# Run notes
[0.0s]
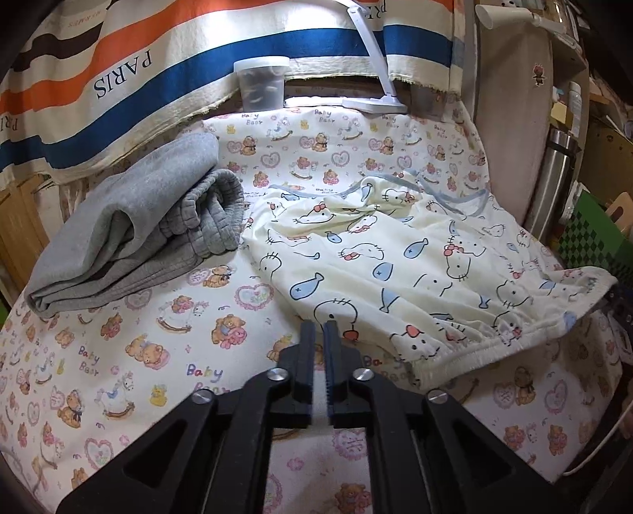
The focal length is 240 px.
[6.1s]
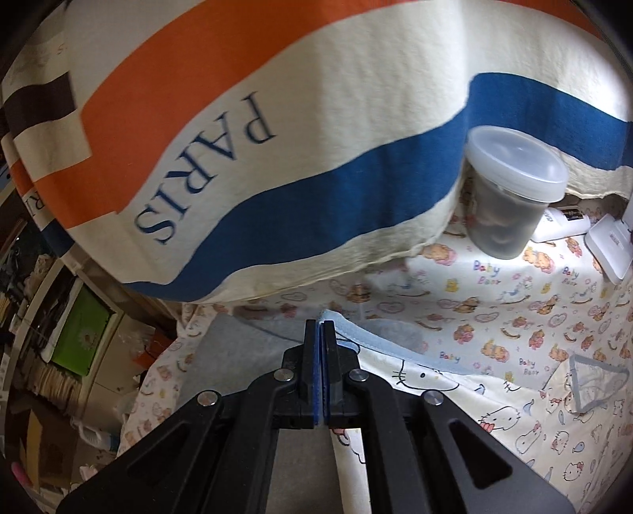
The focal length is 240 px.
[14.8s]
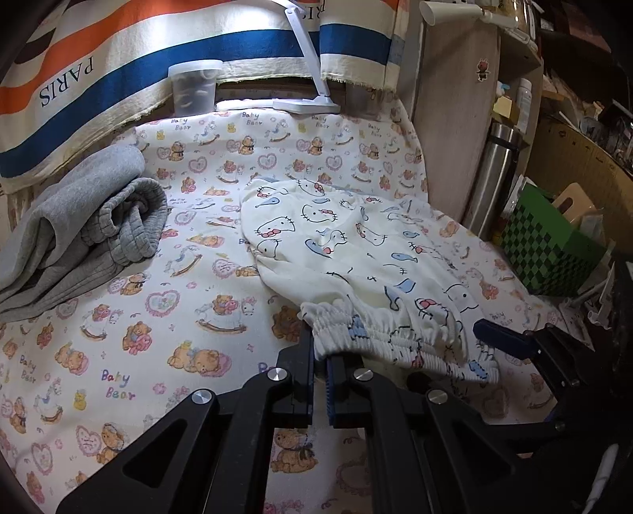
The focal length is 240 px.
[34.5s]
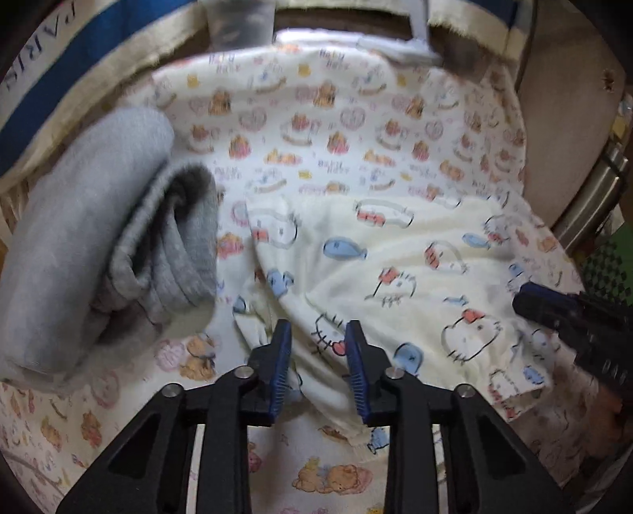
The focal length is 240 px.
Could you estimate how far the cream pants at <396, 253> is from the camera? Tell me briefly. Roughly 18.0cm from the viewpoint.
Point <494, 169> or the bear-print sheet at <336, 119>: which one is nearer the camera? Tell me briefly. Should be the bear-print sheet at <336, 119>.
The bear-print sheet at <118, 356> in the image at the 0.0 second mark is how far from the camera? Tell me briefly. Roughly 14.9cm from the viewpoint.
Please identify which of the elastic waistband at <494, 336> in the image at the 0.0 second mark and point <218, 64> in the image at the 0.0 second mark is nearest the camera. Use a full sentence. The elastic waistband at <494, 336> in the image at the 0.0 second mark is the nearer one.
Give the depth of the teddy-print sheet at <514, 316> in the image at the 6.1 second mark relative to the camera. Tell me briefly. It's 23.4cm away.
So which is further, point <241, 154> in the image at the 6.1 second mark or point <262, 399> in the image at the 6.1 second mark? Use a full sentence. The more distant is point <241, 154> in the image at the 6.1 second mark.
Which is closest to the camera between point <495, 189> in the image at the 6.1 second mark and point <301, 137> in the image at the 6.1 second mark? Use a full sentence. That would be point <301, 137> in the image at the 6.1 second mark.
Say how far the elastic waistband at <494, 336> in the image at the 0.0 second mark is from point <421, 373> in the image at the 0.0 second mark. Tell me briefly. My estimate is 7.5cm.
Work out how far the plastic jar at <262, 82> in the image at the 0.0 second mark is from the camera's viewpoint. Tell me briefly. Roughly 33.2cm from the viewpoint.
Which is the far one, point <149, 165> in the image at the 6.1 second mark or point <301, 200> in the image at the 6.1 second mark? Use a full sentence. It would be point <301, 200> in the image at the 6.1 second mark.
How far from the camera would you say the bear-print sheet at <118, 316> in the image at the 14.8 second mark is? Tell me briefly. I'd say 16.5cm.
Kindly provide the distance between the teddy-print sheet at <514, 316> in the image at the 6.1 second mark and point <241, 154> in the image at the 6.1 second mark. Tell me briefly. Looks like 35.4cm.
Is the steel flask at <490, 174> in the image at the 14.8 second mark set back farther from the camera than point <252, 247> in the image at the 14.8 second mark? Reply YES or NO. YES
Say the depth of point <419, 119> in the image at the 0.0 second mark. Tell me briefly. I'd say 40.8cm.
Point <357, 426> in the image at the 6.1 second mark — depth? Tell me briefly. About 6.4cm from the camera.
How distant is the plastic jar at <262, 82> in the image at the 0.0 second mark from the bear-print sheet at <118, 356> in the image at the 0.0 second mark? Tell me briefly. ~44.5cm
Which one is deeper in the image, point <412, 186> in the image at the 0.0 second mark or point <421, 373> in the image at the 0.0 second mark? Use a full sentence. Point <412, 186> in the image at the 0.0 second mark is the farther one.
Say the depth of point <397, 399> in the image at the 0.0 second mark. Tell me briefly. The depth is 6.4cm.
